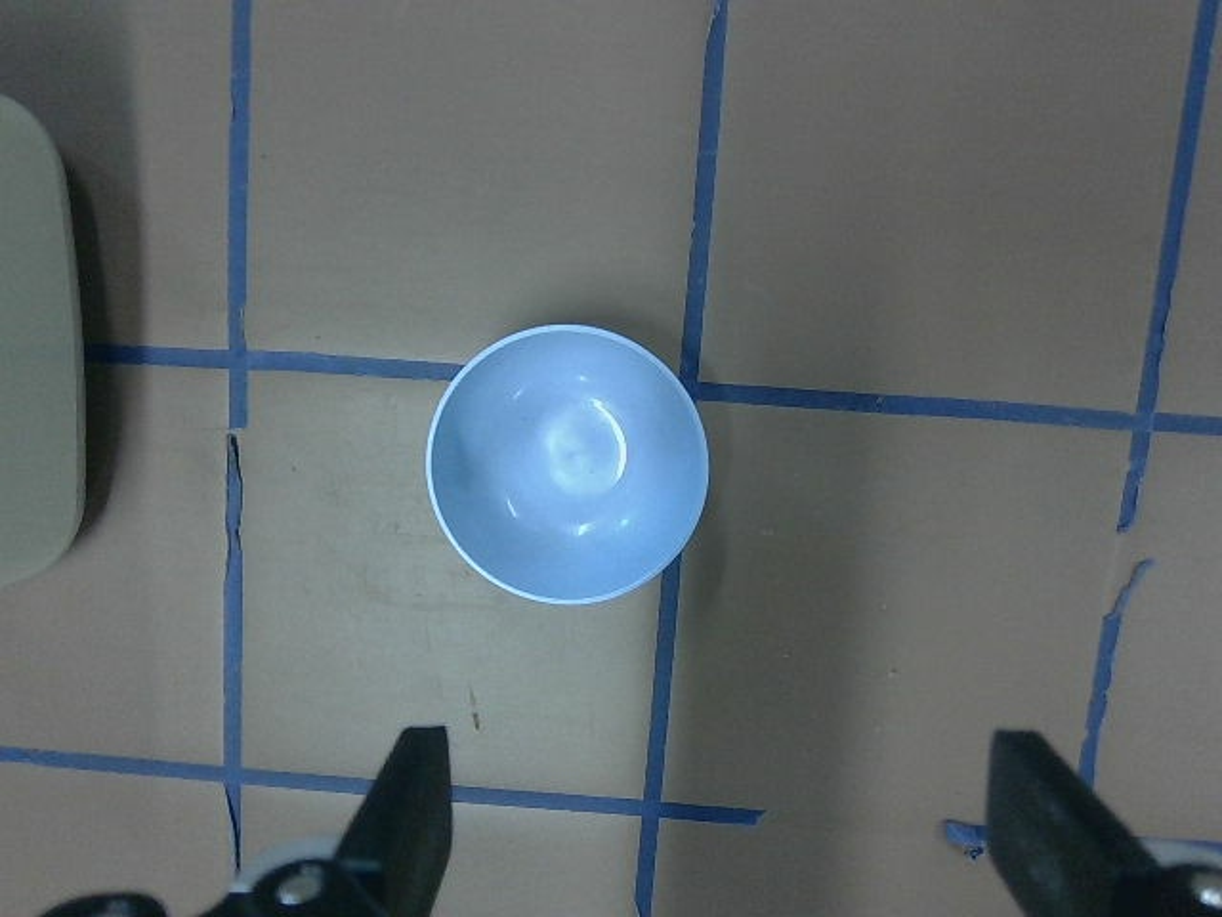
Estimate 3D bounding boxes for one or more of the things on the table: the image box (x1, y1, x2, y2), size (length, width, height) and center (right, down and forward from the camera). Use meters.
1. light blue bowl: [426, 325, 708, 604]; [0.133, 0.133, 0.050]; [-0.020, 0.000, 0.456] m

